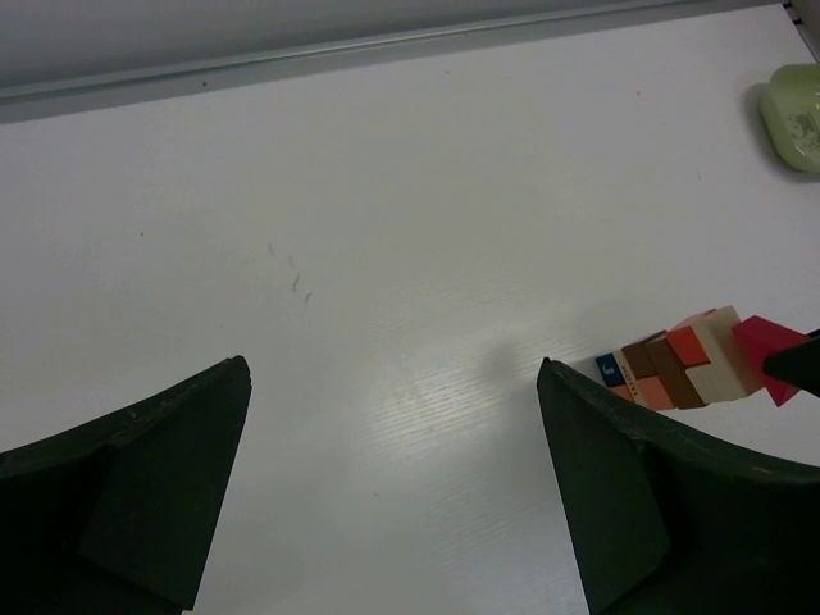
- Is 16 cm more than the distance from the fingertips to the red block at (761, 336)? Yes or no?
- No.
